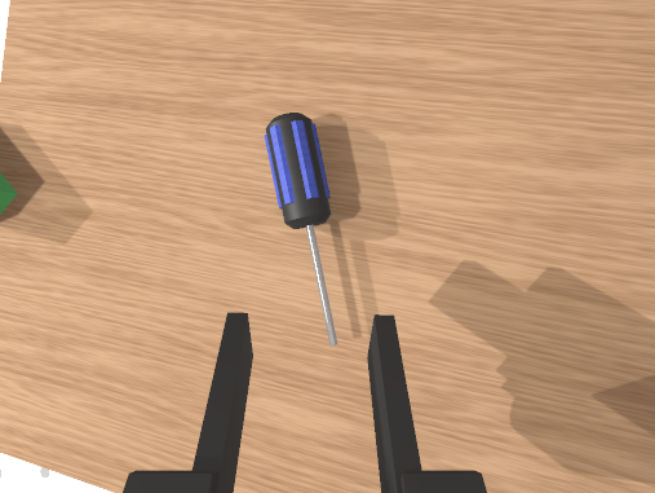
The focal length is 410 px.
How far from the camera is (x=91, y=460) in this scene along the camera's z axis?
220 mm

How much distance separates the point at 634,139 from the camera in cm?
16.1

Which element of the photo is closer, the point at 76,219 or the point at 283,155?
the point at 283,155

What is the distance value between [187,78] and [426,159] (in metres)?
0.123

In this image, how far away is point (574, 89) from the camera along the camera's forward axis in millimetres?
165

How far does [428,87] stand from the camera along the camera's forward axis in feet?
0.583

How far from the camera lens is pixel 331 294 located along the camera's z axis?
7.44 inches

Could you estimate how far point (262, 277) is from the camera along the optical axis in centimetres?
19.6

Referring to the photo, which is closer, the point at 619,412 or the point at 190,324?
the point at 619,412

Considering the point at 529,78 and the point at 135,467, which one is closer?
the point at 529,78

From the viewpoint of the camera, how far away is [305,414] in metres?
0.193

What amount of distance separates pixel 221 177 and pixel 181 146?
0.088 feet

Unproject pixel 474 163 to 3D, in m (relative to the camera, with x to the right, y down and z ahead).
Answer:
(0.062, -0.035, 0.174)

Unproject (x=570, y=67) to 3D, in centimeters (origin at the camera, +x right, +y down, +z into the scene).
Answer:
(9.7, -7.1, 16.5)

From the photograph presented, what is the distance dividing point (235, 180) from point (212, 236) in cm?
2.9

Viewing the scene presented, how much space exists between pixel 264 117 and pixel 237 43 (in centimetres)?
3.8

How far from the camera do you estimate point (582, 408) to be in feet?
0.547
